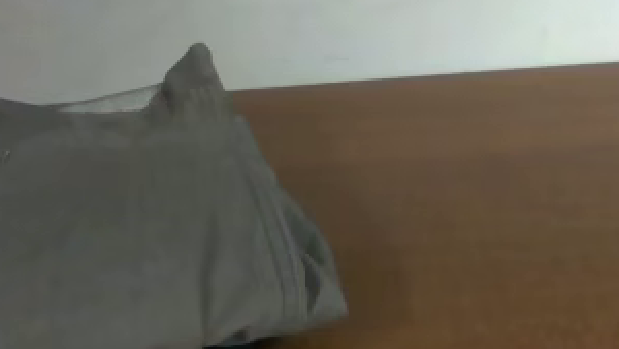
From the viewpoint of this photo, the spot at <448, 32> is 0.590 m away.
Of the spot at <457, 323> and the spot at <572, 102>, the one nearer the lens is the spot at <457, 323>.
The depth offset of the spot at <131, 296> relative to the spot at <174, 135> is -0.101 m.
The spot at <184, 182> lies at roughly 0.325 m from the camera.
